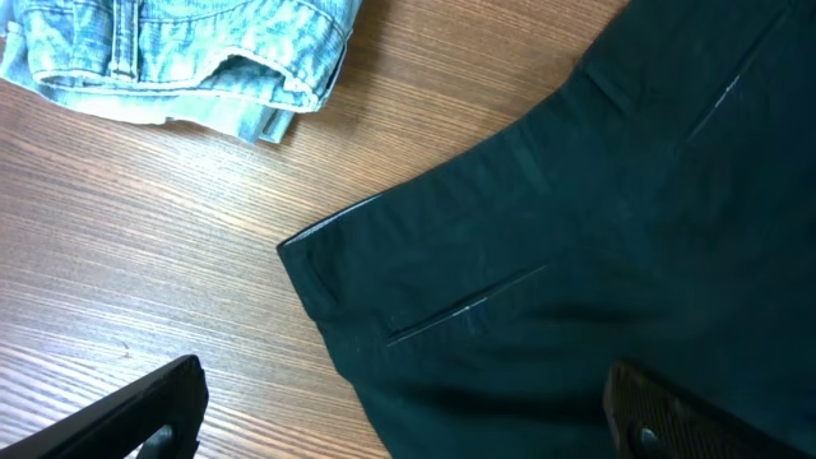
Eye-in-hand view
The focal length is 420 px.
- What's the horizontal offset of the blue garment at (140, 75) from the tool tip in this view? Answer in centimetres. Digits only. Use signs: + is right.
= -15.0
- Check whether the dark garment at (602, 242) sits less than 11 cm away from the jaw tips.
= no
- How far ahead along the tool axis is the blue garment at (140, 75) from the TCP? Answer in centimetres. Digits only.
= 17.3
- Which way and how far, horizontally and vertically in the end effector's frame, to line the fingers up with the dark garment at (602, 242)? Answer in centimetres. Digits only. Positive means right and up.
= [13.9, -6.6]
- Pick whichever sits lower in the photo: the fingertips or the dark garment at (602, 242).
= the fingertips
